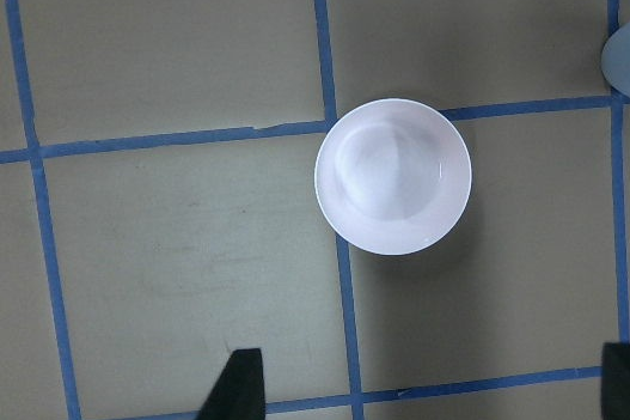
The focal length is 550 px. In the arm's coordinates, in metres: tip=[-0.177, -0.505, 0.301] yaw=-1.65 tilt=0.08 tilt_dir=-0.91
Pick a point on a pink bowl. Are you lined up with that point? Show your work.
Pink bowl: pixel (393, 176)
Where the gripper would land: (382, 206)
Gap right in the image: about 0.010 m
Gap up in the image: about 0.025 m
Image right, in the arm's axes = (cos(yaw), sin(yaw)) = (cos(-1.65), sin(-1.65)) = (-0.079, -0.997)
Image up, in the arm's axes = (-sin(yaw), cos(yaw)) = (0.997, -0.079)
Move = gap right * image right + gap up * image up = 0.010 * (-0.079, -0.997) + 0.025 * (0.997, -0.079) = (0.024, -0.012) m
Target = tip + move = (-0.177, -0.505) + (0.024, -0.012) = (-0.153, -0.517) m
Distance to move = sqrt(0.024^2 + (-0.012)^2) = 0.027 m
Lined up (within 0.02 m)? 0.027 >= 0.02, so no
